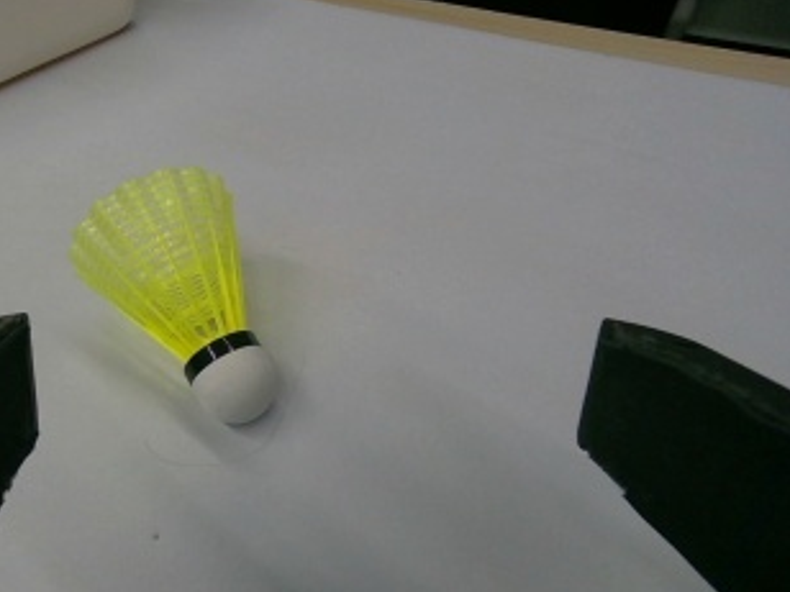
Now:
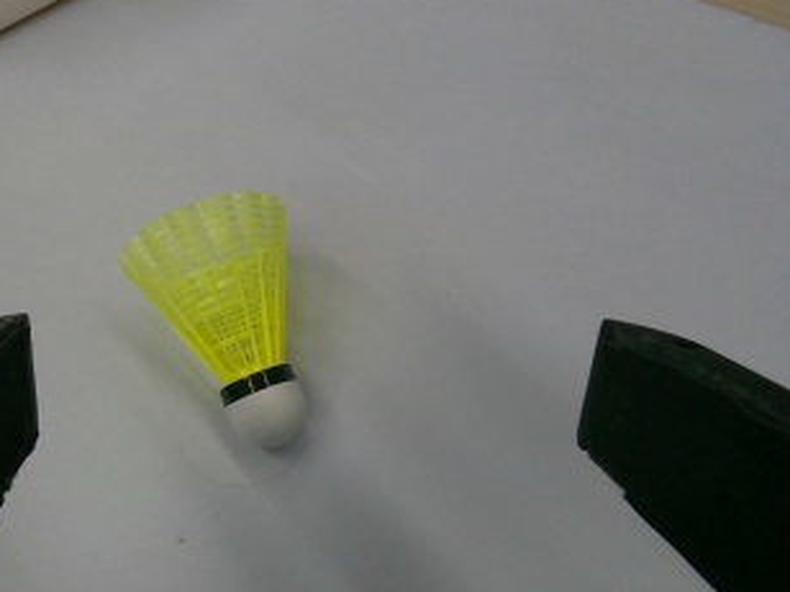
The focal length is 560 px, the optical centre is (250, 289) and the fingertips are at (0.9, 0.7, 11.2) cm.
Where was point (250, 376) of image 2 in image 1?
[213, 344]
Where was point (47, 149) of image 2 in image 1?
out of view
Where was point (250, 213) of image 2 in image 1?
[199, 188]
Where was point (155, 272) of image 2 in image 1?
[108, 251]
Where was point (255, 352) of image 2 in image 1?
[216, 318]
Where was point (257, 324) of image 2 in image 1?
[217, 290]
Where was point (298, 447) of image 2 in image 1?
[270, 425]
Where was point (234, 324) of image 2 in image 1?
[193, 292]
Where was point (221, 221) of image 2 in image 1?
[172, 193]
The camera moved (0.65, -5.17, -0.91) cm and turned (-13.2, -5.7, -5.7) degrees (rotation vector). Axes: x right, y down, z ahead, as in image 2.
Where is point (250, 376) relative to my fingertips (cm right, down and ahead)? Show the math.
Same point in image 1: (213, 344)
Lens distortion: small
Without the rotation = (213, 344) rotated by (13.2, 5.7, 5.7) degrees = (270, 213)
Disparity in y = 213 − 376 = -163 px
Pixels from centre = 213 − 289 = -76 px
Depth = (focal length × move down − pixels from centre × move ahead) ÷ disparity = (560 × (-5.17) − (-76) × (-0.91)) ÷ (-163) = (-2895.2 − 69.16) ÷ (-163) = -2964.36 ÷ (-163) = 18.2 cm
Right of the camera = (x − centre x) × depth ÷ focal length = (250 − 250) × 18.2 ÷ 560 = 0.0 cm
Down from the camera = (y − centre y) × depth ÷ focal length = (376 − 289) × 18.2 ÷ 560 = 2.8 cm
From the fingertips = (right, down, depth) − fingertips = (0.0, 2.8, 18.2) − (0.9, 0.7, 11.2) = (-0.9, 2.1, 7.0) cm
Between the fingers? no
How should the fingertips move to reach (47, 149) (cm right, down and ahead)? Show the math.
Same point in image 1: out of view, so can't triangulate
Depth by eye ≈ 29.1 cm
Right of the camera = (x − centre x) × depth ÷ focal length = (47 − 250) × 29.1 ÷ 560 = -10.5 cm
Down from the camera = (y − centre y) × depth ÷ focal length = (149 − 289) × 29.1 ÷ 560 = -7.3 cm
From the fingertips = (right, down, depth) − fingertips = (-10.5, -7.3, 29.1) − (0.9, 0.7, 11.2) = (-11.4, -8.0, 17.9) cm
Between the fingers? no
